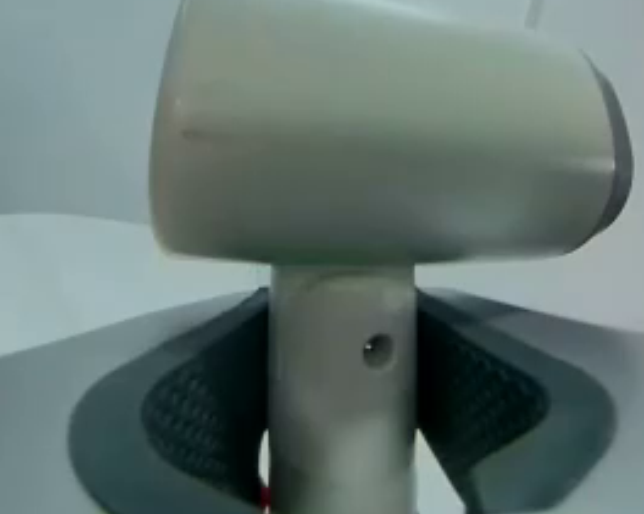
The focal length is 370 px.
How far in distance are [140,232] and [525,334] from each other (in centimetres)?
63.0

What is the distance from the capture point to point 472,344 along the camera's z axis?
0.249 ft

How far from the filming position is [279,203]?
0.070 m

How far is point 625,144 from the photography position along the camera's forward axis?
79 mm

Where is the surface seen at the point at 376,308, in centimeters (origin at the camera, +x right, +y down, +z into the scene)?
(1.2, 1.2, 8.7)

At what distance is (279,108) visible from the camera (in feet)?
0.198

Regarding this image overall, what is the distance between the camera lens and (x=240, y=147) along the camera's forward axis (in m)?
0.062

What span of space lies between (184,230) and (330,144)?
3.4 cm

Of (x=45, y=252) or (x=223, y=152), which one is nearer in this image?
(x=223, y=152)

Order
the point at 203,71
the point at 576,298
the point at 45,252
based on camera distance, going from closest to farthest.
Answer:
the point at 203,71
the point at 45,252
the point at 576,298

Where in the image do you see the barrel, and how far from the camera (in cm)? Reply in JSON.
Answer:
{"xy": [379, 140], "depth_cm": 6.6}

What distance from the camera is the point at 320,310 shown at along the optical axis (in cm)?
8.5

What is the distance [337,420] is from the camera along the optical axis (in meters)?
0.091

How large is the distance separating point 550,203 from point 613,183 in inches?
0.78

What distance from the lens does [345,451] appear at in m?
0.093

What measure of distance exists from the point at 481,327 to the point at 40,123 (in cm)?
86.7

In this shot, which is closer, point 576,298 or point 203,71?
point 203,71

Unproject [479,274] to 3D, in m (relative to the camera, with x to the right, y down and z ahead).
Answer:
(0.342, 0.051, 0.803)
